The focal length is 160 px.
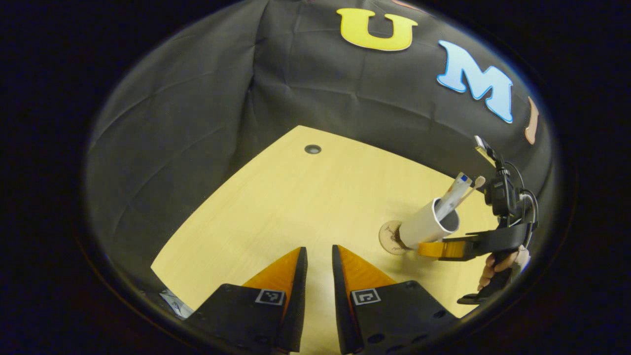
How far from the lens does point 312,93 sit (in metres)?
0.623

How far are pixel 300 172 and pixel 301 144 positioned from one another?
0.163 m

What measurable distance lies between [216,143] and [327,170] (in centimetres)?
61.0

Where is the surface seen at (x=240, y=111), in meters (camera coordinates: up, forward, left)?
(0.417, 0.701, 0.412)

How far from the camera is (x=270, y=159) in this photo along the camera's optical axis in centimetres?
45.8

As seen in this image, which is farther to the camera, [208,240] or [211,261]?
[208,240]

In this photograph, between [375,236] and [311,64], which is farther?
[311,64]

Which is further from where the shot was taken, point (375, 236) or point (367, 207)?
point (367, 207)

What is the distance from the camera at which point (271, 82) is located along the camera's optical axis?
64.5 cm

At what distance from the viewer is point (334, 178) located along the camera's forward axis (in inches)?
16.61

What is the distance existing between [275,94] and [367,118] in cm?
48.9

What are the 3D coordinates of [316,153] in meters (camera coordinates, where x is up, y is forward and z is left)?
(0.095, 0.500, -0.001)

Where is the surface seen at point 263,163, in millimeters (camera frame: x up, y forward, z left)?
(52, 440, 154)

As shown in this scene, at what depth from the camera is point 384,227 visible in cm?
31.2

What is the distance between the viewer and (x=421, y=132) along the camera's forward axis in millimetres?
511

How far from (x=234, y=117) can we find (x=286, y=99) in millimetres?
298

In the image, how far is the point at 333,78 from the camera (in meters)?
0.533

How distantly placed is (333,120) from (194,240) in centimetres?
72.2

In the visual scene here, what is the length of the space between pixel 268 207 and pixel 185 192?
1.962 feet

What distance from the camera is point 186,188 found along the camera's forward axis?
0.571 m

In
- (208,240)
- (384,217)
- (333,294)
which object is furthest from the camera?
(384,217)

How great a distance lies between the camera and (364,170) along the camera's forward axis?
1.500 ft

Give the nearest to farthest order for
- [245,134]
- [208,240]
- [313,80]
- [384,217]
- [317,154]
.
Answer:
1. [208,240]
2. [384,217]
3. [317,154]
4. [313,80]
5. [245,134]
